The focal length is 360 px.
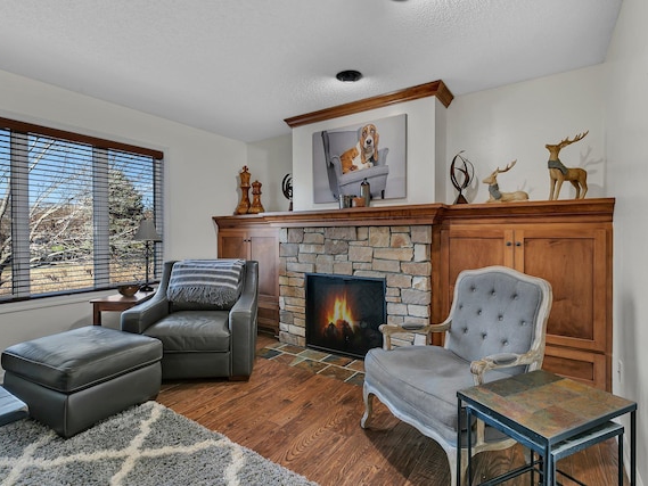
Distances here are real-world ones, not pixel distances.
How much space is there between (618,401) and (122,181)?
4053mm

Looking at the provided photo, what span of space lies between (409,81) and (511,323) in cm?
202

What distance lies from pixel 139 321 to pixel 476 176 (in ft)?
9.90

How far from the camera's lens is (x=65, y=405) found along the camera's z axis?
1961 millimetres

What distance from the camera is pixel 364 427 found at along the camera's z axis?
2.16 meters

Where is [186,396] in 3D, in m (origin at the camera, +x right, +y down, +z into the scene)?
(-0.98, 1.09, 2.56)

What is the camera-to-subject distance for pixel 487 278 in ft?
7.24

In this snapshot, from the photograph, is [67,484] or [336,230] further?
[336,230]

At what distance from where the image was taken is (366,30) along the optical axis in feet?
7.32

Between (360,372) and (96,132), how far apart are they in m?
3.25

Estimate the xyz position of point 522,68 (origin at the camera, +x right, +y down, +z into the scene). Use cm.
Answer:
(149, -131, 277)

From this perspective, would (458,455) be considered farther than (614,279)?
No

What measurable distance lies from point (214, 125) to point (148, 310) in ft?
7.48

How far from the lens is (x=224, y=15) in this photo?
6.75 ft

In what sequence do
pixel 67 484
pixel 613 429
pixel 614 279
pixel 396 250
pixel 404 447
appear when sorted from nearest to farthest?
pixel 613 429 < pixel 67 484 < pixel 404 447 < pixel 614 279 < pixel 396 250

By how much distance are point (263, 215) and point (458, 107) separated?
219cm

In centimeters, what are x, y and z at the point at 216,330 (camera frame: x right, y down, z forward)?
(-82, 67, 276)

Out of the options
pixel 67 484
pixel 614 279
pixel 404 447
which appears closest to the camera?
pixel 67 484

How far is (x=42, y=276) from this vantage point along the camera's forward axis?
305cm

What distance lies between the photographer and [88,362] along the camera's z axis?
2052 millimetres

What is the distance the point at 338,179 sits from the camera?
3.61 metres

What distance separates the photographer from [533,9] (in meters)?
2.04

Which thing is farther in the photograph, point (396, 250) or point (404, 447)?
point (396, 250)
